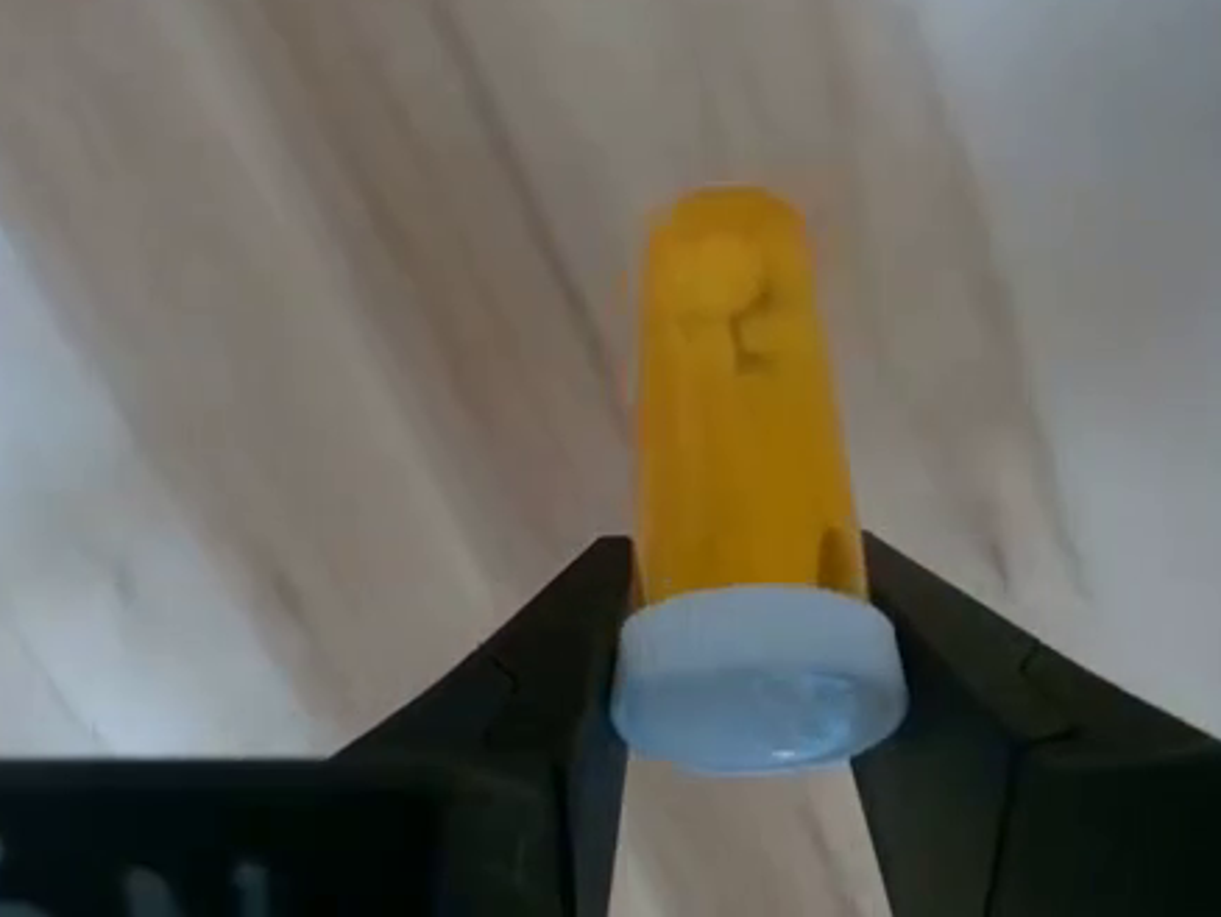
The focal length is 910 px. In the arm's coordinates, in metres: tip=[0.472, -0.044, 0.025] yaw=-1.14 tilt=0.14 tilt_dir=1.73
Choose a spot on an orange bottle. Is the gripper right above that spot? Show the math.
Orange bottle: at (745, 391)
Where the gripper would land: (720, 571)
Offset right in the image ≈ 0.003 m
Offset up in the image ≈ 0.026 m
Image right, in the arm's axes = (cos(yaw), sin(yaw)) = (cos(-1.14), sin(-1.14)) = (0.418, -0.909)
Image up, in the arm's axes = (-sin(yaw), cos(yaw)) = (0.909, 0.418)
Move = offset right * image right + offset up * image up = 0.003 * (0.418, -0.909) + 0.026 * (0.909, 0.418) = (0.025, 0.008) m
Target = tip + move = (0.472, -0.044) + (0.025, 0.008) = (0.497, -0.036) m
Length of the move = sqrt(0.025^2 + 0.008^2) = 0.026 m
Lined up (within 0.02 m)? 0.026 >= 0.02, so no
